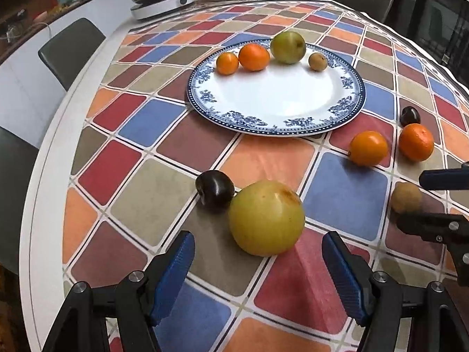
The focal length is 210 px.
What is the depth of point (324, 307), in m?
0.12
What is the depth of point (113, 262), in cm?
14.0
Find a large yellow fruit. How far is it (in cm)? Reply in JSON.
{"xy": [265, 214], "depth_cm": 11.5}
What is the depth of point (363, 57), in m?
0.30
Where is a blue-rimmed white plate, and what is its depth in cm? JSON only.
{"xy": [281, 99], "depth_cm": 22.6}
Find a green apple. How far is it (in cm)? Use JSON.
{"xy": [288, 47], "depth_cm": 24.1}
